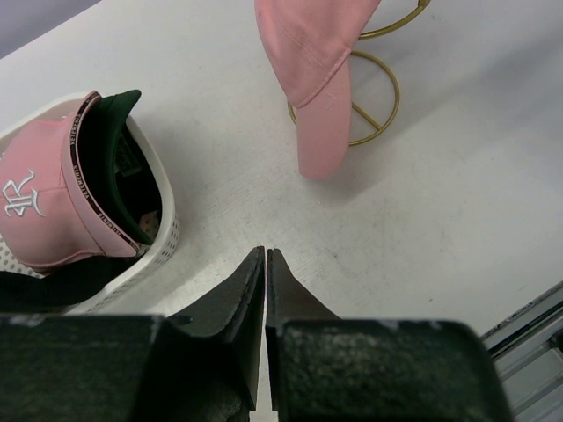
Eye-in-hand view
> Would at least one of these be false in the camera view: 'the pink hat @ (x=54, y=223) is left of the gripper', 'the gripper is right of the pink hat'?
No.
> With the camera turning leftward, would whatever is at the centre of the current view leave the shot earlier or later than the pink hat?
Earlier.
